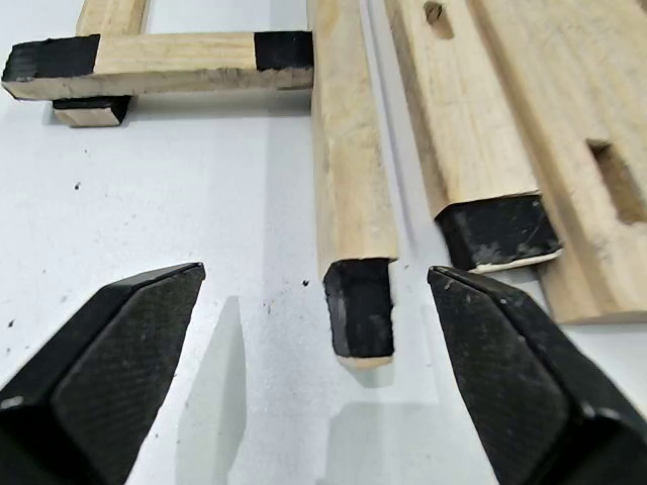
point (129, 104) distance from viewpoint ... 0.147 m
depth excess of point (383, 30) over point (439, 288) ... 0.082 m
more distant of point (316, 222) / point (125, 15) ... point (125, 15)
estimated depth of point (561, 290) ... 0.117 m
